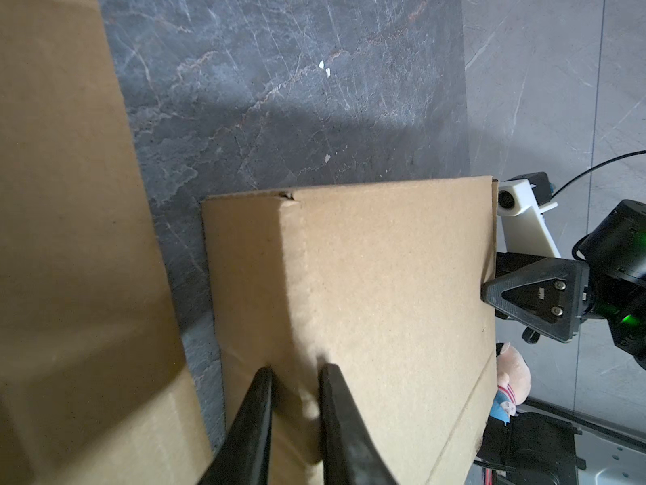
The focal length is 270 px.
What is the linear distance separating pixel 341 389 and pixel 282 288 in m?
0.03

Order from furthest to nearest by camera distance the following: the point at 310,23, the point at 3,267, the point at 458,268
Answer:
the point at 458,268 → the point at 310,23 → the point at 3,267

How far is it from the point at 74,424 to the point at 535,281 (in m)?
0.32

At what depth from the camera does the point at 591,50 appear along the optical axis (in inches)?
18.55

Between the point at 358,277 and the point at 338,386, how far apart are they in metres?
0.04

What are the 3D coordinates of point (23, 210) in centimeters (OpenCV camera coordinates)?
(-8.0, -0.8, 6.5)

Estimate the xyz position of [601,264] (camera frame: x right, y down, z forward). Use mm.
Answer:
(280, 21, 306)

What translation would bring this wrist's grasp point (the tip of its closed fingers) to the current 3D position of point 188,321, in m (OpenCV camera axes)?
(-0.044, -0.017, 0.009)

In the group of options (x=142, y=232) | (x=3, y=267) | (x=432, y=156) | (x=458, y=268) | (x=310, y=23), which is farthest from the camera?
(x=432, y=156)

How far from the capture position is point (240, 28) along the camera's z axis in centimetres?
11.7

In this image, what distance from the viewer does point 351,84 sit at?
19.6cm

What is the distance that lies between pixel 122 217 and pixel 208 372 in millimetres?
69

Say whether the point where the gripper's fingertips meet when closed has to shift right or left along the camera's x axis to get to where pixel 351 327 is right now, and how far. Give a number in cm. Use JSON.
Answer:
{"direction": "right", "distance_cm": 2.1}

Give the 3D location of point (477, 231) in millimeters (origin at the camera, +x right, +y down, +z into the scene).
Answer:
(130, -10, 245)

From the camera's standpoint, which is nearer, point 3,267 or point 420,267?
point 3,267

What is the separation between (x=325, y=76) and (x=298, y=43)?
0.088ft

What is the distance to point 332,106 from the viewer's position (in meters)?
0.18

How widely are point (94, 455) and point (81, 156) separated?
87mm

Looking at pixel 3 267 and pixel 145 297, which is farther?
pixel 145 297

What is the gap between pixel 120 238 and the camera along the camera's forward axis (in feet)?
0.27

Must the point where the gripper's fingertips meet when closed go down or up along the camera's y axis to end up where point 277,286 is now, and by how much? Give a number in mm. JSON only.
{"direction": "up", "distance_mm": 34}

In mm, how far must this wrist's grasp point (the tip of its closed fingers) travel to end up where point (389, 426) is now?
69

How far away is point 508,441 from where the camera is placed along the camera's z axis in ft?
1.48

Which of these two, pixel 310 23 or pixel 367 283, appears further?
pixel 310 23

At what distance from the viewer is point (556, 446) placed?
42.0 cm

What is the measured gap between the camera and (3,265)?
0.06m

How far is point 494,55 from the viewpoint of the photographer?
1.731ft
